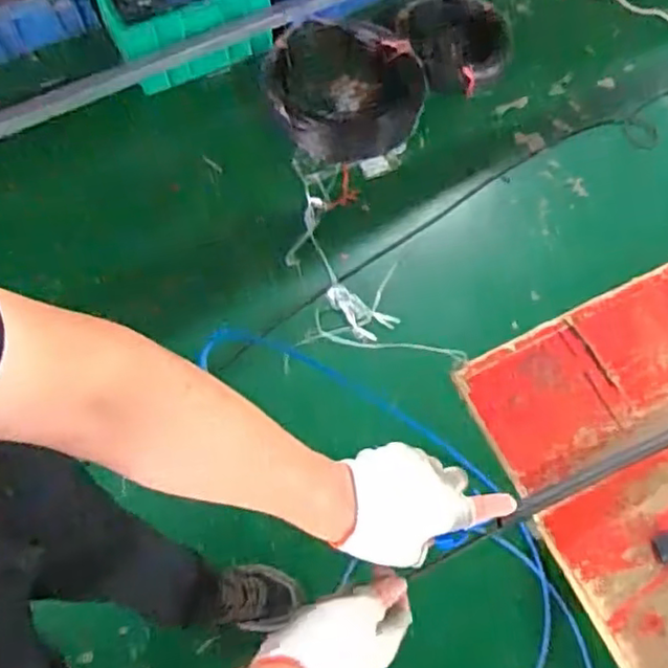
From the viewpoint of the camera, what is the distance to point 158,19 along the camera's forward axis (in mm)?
1644

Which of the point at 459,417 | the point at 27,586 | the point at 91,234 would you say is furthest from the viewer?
the point at 91,234

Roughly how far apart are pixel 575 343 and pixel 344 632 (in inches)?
14.88

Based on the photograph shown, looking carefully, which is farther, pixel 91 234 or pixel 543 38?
pixel 543 38

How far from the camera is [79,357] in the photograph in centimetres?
42.3

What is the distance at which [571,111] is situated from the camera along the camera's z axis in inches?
70.98

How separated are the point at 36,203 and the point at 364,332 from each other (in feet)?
2.711

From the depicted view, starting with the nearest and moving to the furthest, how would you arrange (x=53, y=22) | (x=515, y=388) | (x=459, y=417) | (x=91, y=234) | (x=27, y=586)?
(x=515, y=388)
(x=27, y=586)
(x=459, y=417)
(x=91, y=234)
(x=53, y=22)

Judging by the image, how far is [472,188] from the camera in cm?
168.3

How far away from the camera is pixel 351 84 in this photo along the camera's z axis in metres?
1.791

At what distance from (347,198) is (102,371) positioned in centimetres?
130.7

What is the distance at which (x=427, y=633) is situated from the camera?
53.15 inches

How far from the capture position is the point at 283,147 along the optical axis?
5.585 ft

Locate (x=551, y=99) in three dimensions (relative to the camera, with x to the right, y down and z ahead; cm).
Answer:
(60.3, -64.9, 182.6)

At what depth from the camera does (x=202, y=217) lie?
163.3cm

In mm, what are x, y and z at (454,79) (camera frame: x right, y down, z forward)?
(326, -688, 1781)

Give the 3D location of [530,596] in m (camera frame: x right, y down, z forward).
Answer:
(0.384, 0.511, 1.324)

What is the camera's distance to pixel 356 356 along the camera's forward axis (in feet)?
4.942

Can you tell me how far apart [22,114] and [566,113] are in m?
1.403

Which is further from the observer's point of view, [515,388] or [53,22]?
[53,22]

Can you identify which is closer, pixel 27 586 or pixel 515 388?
pixel 515 388

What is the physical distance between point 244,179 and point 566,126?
0.882m

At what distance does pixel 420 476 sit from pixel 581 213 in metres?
1.237
